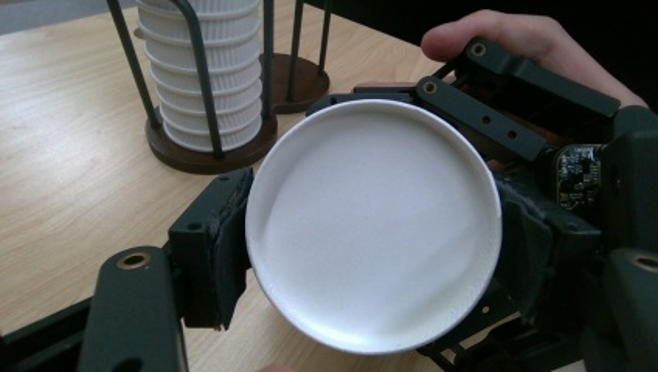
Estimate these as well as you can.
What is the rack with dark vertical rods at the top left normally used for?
Holding a stack of cups
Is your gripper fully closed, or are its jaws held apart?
Open, jaws held apart
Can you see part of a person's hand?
Yes, at the top right
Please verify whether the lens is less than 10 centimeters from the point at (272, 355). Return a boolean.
false
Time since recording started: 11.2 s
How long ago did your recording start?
The recording started 11.2 s ago.
